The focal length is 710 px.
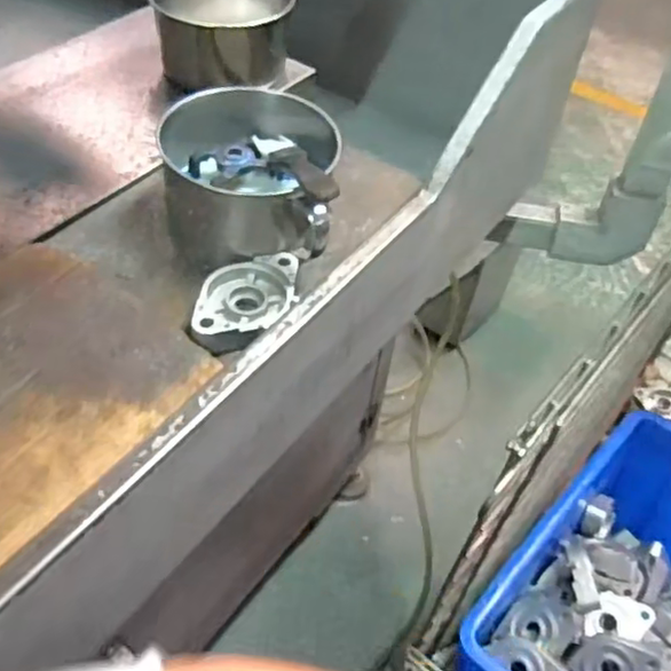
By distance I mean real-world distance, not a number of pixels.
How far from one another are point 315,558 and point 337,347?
0.797 meters

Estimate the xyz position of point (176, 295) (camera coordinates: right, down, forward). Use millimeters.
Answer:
(-119, -30, 523)

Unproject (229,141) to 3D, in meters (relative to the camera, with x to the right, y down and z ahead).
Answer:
(-0.088, -0.161, 0.577)

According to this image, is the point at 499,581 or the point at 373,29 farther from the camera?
the point at 373,29

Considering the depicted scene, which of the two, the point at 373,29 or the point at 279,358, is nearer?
the point at 279,358

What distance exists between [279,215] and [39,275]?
177 millimetres

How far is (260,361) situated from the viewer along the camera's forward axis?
0.460 m

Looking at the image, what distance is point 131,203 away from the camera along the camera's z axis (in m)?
0.606

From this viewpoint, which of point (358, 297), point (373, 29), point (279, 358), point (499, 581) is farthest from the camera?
point (373, 29)

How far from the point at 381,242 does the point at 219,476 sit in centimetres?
21.4

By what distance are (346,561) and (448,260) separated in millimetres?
776

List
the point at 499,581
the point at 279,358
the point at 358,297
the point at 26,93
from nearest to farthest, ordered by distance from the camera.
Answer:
1. the point at 279,358
2. the point at 358,297
3. the point at 26,93
4. the point at 499,581

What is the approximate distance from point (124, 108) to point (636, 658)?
0.791 m

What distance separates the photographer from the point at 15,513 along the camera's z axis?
15.29 inches

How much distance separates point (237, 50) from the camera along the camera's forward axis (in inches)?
28.61

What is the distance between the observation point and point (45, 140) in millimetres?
655

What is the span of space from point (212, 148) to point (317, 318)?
0.179 metres

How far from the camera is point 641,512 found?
3.449ft

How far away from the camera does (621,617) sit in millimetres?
809

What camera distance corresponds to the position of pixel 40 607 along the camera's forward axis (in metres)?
0.371

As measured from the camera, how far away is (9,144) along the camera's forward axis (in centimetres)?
64.7

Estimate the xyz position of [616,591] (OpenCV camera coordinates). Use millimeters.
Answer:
(329, 299, 843)
